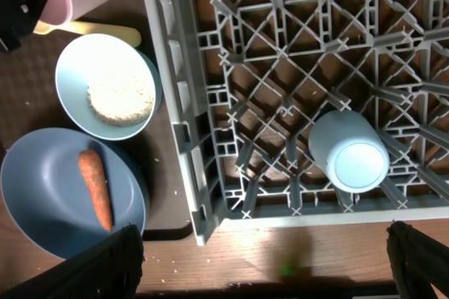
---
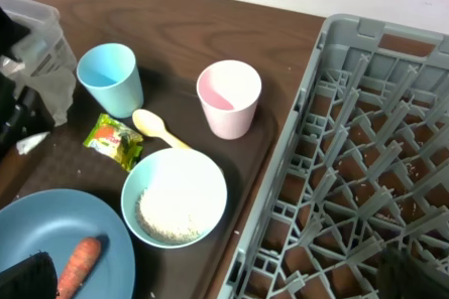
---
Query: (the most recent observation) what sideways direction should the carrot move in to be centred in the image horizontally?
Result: right
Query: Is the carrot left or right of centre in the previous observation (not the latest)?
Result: left
